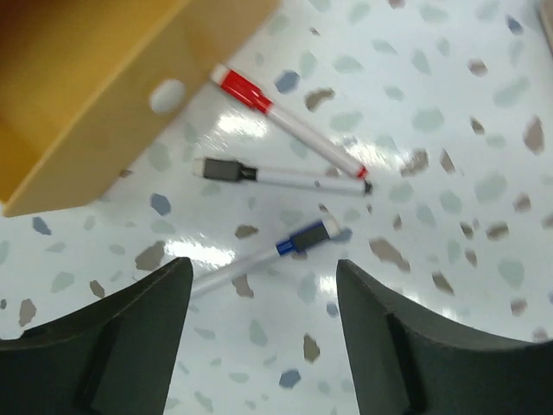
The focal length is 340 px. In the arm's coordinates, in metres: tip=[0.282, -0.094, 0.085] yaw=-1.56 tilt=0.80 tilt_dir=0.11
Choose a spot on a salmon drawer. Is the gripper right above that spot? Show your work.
Salmon drawer: pixel (85, 64)
Where the gripper would land: (278, 244)
Error right in the image ≈ -0.124 m
Error up in the image ≈ 0.114 m
Image right, in the arm's axes = (cos(yaw), sin(yaw)) = (cos(-1.56), sin(-1.56)) = (0.011, -1.000)
Image up, in the arm's axes = (-sin(yaw), cos(yaw)) = (1.000, 0.011)
Move = error right × image right + error up × image up = -0.124 × (0.011, -1.000) + 0.114 × (1.000, 0.011) = (0.113, 0.125) m
Target = tip + move = (0.282, -0.094) + (0.113, 0.125) = (0.395, 0.031) m
Distance to move = √(0.113² + 0.125²) = 0.169 m
Lined up (within 0.02 m)? 0.169 ≥ 0.02, so no
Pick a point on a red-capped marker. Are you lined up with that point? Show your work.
Red-capped marker: pixel (227, 78)
Where the gripper would land: (278, 244)
Error right in the image ≈ -0.030 m
Error up in the image ≈ 0.102 m
Image right, in the arm's axes = (cos(yaw), sin(yaw)) = (cos(-1.56), sin(-1.56)) = (0.011, -1.000)
Image up, in the arm's axes = (-sin(yaw), cos(yaw)) = (1.000, 0.011)
Move = error right × image right + error up × image up = -0.030 × (0.011, -1.000) + 0.102 × (1.000, 0.011) = (0.102, 0.031) m
Target = tip + move = (0.282, -0.094) + (0.102, 0.031) = (0.384, -0.063) m
Distance to move = √(0.102² + 0.031²) = 0.107 m
Lined up (within 0.02 m)? 0.107 ≥ 0.02, so no
